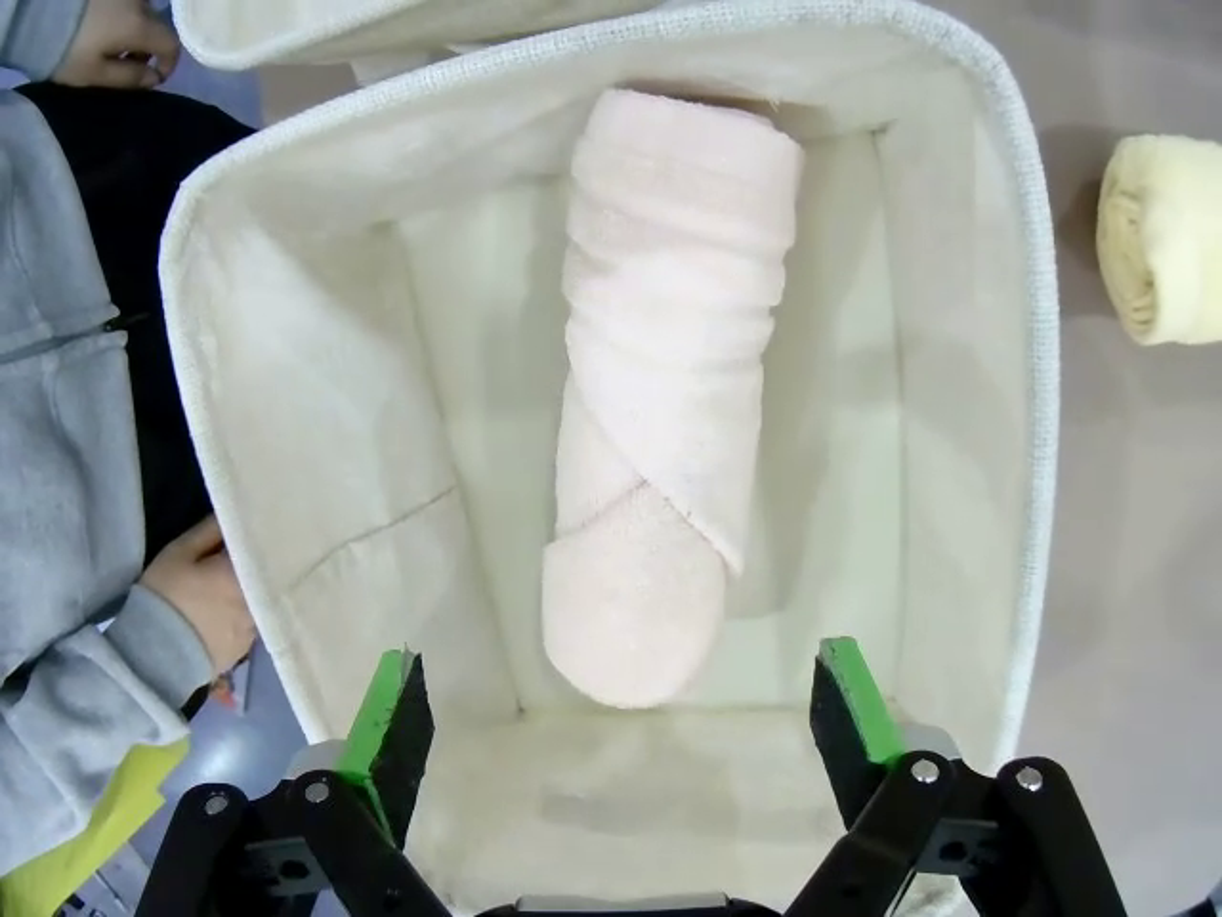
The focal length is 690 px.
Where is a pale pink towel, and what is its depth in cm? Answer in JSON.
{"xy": [684, 186], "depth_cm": 18.5}
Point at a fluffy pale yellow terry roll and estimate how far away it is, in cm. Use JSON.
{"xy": [1159, 201], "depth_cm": 16.1}
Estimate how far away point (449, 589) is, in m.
0.297
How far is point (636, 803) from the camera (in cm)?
28.0
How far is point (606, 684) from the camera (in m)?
0.249
